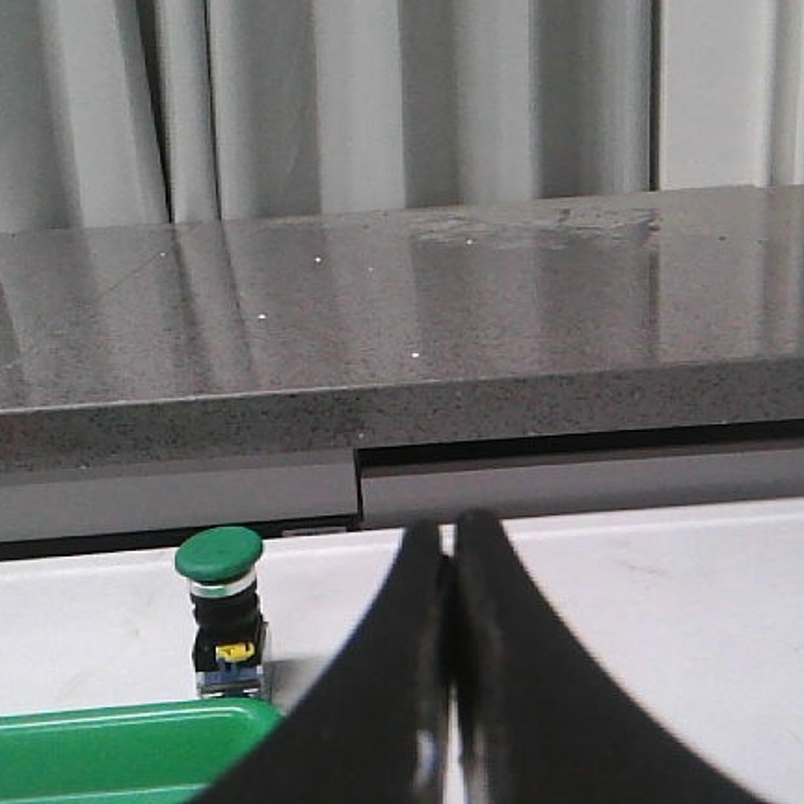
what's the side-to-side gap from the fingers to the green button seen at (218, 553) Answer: For the green button seen at (218, 553): 4.0in left.
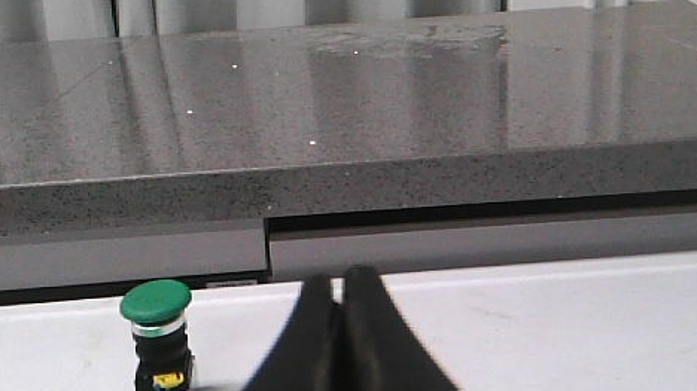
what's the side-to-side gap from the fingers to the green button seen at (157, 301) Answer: For the green button seen at (157, 301): 4.0in left.
